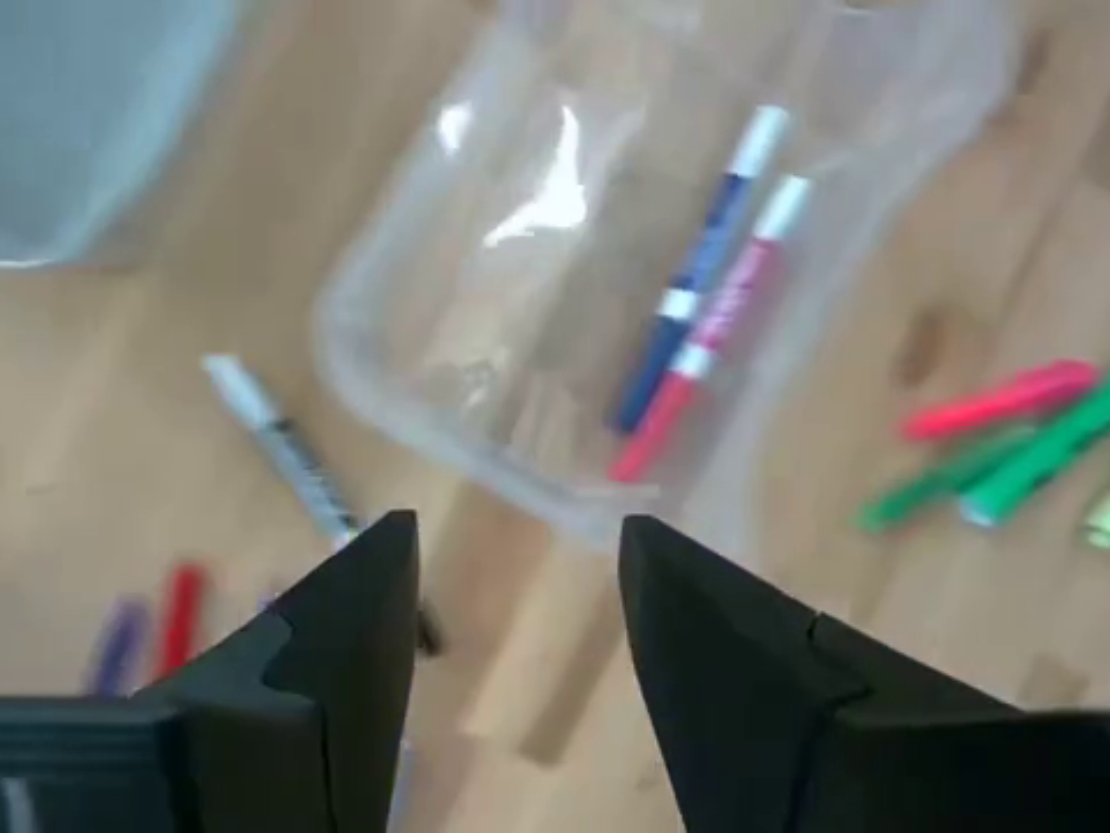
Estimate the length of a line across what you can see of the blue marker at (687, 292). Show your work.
Physical size ≈ 14.3 cm
Edge pixels: (620, 428), (779, 109)
Apparent size = √((779 - 620)² + (428 - 109)²) = 356 px
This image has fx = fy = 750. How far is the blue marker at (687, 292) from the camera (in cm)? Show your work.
Distance from the camera = focal length · physical size / apparent size = 750 · 14.3 / 356 = 30.1 cm
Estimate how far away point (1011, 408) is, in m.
0.312
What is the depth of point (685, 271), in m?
0.290
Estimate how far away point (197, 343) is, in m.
0.269
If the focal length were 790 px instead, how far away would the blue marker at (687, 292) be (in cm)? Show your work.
Distance from the camera = focal length · physical size / apparent size = 790 · 14.3 / 356 = 31.7 cm
